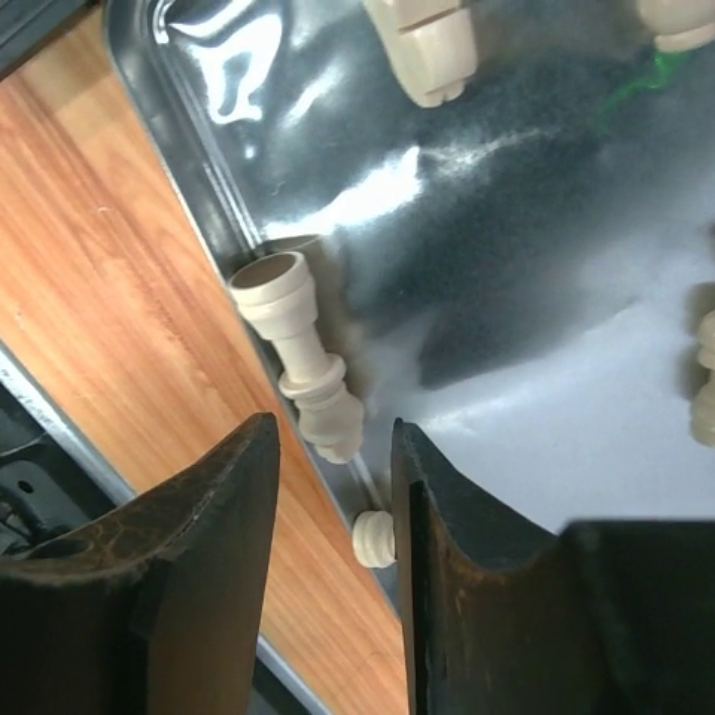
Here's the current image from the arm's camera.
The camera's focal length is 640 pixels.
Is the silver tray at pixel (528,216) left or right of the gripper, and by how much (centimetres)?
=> Right 4.1 cm.
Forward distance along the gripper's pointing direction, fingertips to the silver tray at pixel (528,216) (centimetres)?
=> About 2.3 cm.
